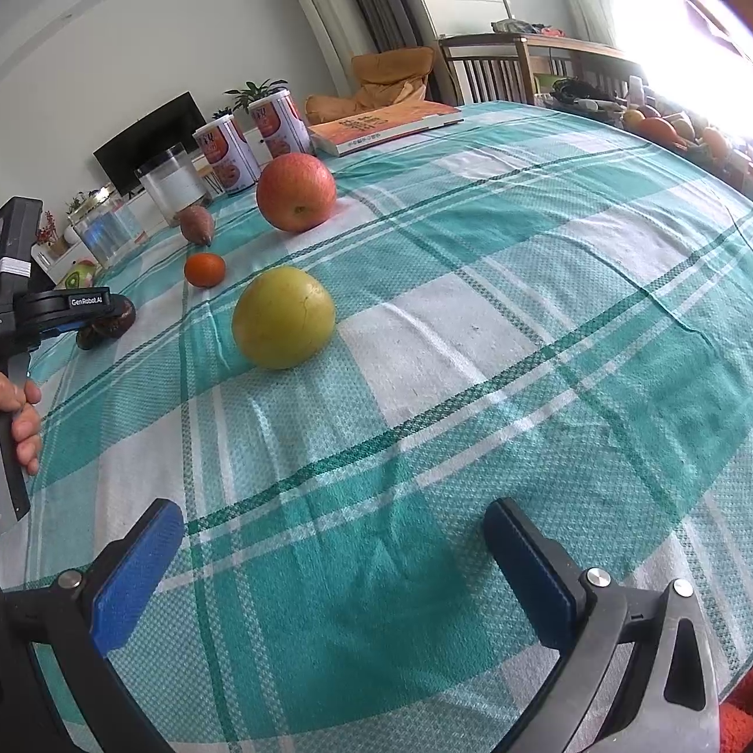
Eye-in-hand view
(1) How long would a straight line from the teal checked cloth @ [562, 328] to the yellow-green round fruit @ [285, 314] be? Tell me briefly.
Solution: Close to 13.0 cm.
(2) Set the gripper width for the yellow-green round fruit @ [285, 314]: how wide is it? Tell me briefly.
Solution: Somewhere near 5.0 cm.
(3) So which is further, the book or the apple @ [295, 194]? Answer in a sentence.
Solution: The book is farther.
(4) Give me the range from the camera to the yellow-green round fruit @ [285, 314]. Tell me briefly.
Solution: Roughly 15.5 cm from the viewpoint.
